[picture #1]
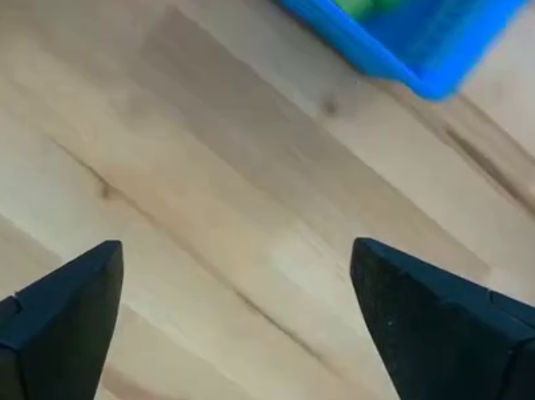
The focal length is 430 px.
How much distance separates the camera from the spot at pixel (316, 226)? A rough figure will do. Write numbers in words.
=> Two hundred thirty-two millimetres
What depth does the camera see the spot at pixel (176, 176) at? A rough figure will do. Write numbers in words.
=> Two hundred fifteen millimetres
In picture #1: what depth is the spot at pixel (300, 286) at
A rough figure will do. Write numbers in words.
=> Two hundred thirty-four millimetres
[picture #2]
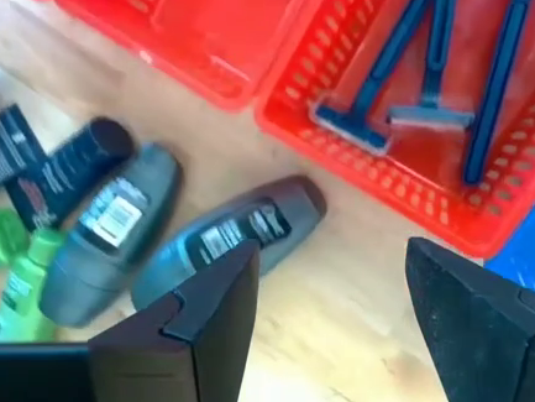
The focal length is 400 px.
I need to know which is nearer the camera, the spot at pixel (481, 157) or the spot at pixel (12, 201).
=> The spot at pixel (481, 157)
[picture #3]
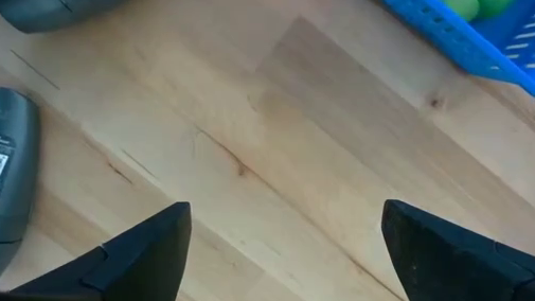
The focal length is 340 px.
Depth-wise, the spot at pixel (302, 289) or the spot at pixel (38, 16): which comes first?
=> The spot at pixel (38, 16)
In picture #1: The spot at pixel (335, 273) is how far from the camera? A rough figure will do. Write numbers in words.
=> Two hundred thirty-seven millimetres
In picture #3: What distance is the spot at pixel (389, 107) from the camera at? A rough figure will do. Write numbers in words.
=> Two hundred six millimetres
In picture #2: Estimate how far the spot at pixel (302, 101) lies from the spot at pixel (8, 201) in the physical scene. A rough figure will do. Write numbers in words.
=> Two hundred nineteen millimetres
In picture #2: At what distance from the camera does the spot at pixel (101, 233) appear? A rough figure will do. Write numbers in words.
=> Two hundred thirty-one millimetres
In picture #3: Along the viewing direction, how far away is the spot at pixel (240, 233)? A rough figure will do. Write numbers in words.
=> Two hundred fourteen millimetres
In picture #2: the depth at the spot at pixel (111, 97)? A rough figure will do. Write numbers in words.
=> Two hundred sixty-one millimetres
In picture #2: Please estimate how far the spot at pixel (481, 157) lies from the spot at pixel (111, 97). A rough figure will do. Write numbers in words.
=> Two hundred eighteen millimetres
